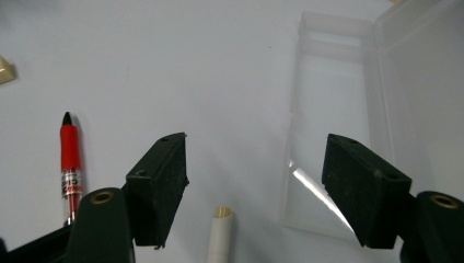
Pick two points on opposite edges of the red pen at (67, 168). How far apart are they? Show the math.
True size ≈ 1.1 cm
Edge pixels: (61, 168), (78, 168)
Size in the image = 78 − 61 = 17 px
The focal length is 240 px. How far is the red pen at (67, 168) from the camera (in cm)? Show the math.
Depth = focal length × true size / size in the image = 240 × 1.1 / 17 = 15.5 cm
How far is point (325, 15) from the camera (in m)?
0.275
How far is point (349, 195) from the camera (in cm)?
8.2
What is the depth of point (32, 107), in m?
0.203
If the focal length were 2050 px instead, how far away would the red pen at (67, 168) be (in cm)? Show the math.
Depth = focal length × true size / size in the image = 2050 × 1.1 / 17 = 132.6 cm
